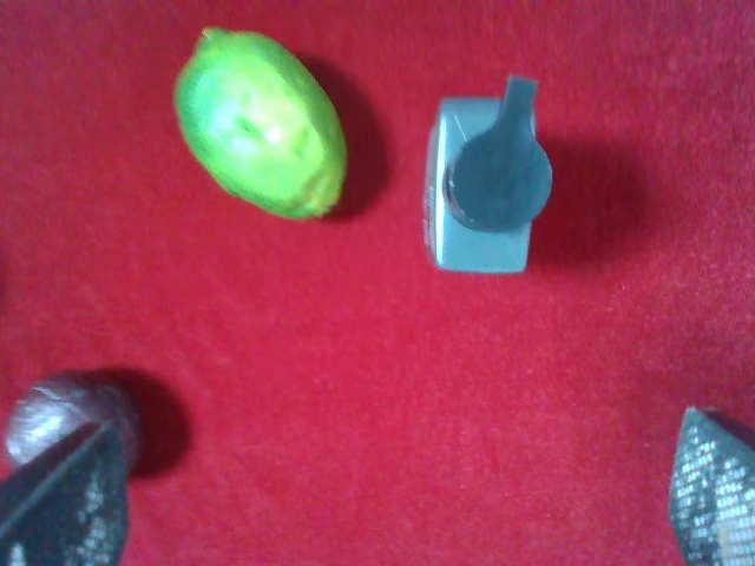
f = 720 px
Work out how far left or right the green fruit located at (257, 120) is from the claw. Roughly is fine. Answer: Left by 2 inches
